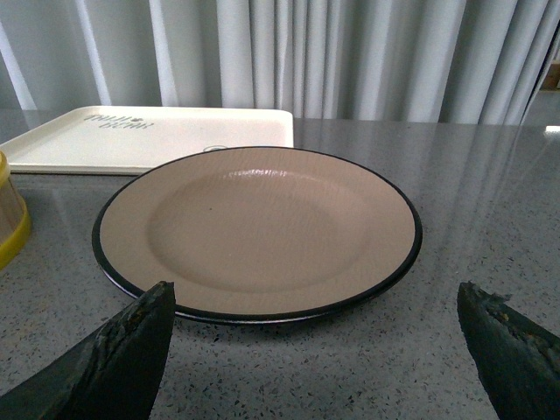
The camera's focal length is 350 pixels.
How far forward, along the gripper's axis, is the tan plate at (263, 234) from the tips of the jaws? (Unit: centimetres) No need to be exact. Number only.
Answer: 15
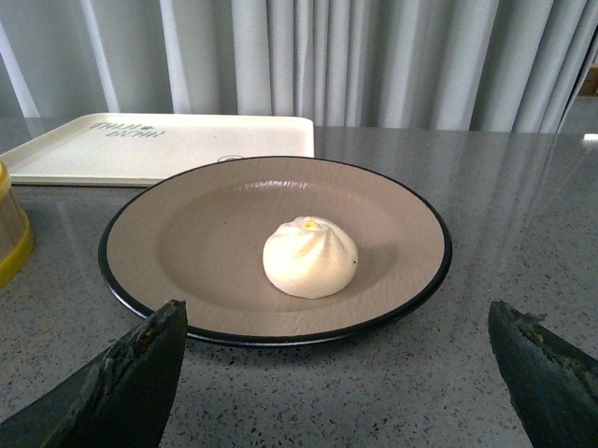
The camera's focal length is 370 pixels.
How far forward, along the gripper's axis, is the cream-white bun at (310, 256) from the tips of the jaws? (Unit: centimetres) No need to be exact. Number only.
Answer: 10
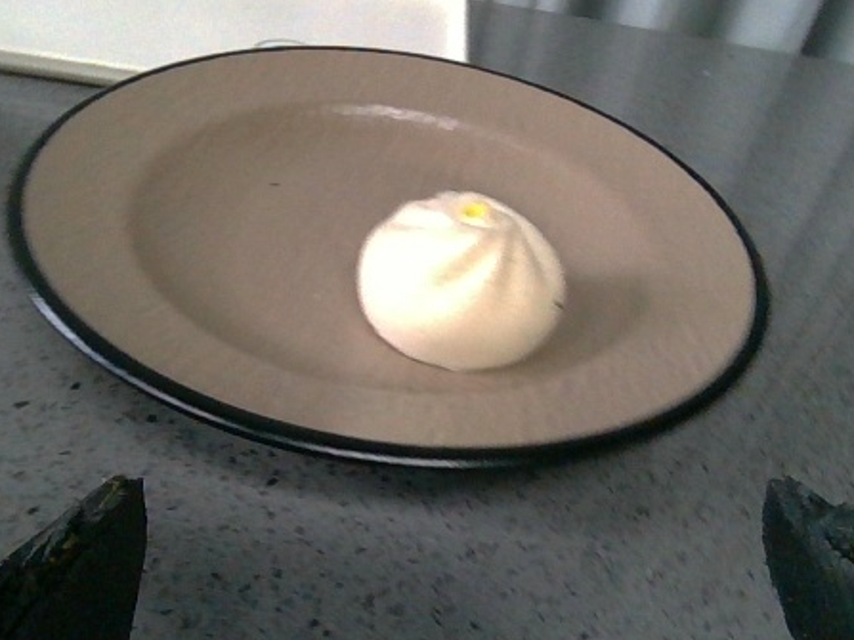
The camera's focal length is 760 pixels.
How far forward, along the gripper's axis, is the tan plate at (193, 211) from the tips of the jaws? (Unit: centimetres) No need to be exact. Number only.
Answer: 16
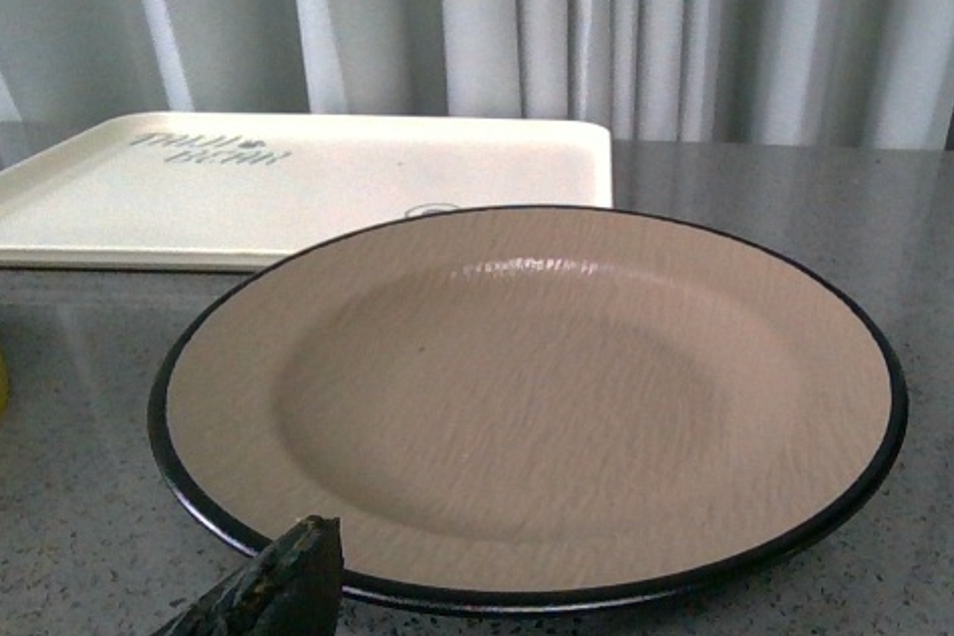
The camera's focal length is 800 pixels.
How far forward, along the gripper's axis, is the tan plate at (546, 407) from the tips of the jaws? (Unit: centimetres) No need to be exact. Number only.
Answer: 15
